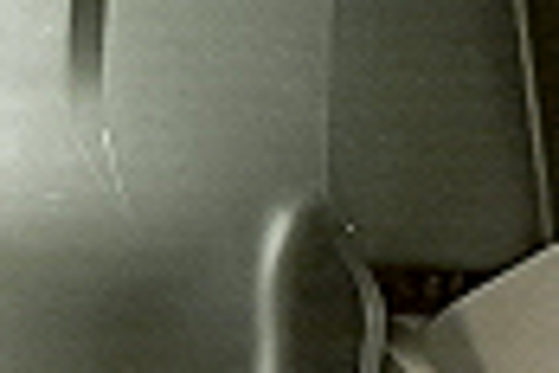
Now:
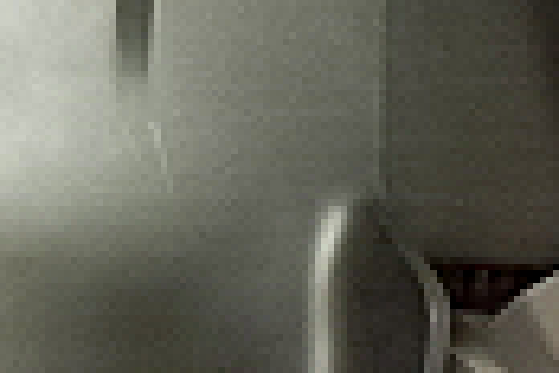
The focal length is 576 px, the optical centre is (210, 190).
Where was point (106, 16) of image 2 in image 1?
[58, 30]
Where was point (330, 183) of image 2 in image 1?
[277, 188]
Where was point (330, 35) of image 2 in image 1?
[279, 48]
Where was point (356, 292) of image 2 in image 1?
[299, 293]
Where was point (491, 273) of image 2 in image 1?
[441, 277]
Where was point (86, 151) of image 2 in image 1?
[39, 158]
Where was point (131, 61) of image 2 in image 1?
[85, 73]
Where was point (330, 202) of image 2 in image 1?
[277, 207]
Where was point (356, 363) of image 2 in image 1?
[298, 360]
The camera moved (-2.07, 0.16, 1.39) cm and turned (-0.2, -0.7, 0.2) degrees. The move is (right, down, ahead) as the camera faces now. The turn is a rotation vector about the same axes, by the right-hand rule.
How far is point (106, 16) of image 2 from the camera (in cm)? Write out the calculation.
Match in image 1: (58, 30)
Lens distortion: small
Corrected for the turn = (58, 30) rotated by (0.2, 0.7, -0.2) degrees = (65, 29)
Disparity in x = 65 − 106 = -41 px
Pixels from centre = 65 − 210 = -145 px
Depth = (focal length × move right − pixels from centre × move ahead) ÷ disparity = (576 × (-2.07) − (-145) × 1.39) ÷ (-41) = (-1192.32 − (-201.55)) ÷ (-41) = -990.77 ÷ (-41) = 24.2 cm
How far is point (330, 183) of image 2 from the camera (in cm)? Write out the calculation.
Match in image 1: (277, 188)
Lens distortion: small
Corrected for the turn = (277, 188) rotated by (0.2, 0.7, -0.2) degrees = (284, 186)
Disparity in x = 284 − 330 = -46 px
Pixels from centre = 284 − 210 = 74 px
Depth = (focal length × move right − pixels from centre × move ahead) ÷ disparity = (576 × (-2.07) − 74 × 1.39) ÷ (-46) = (-1192.32 − 102.86) ÷ (-46) = -1295.18 ÷ (-46) = 28.2 cm
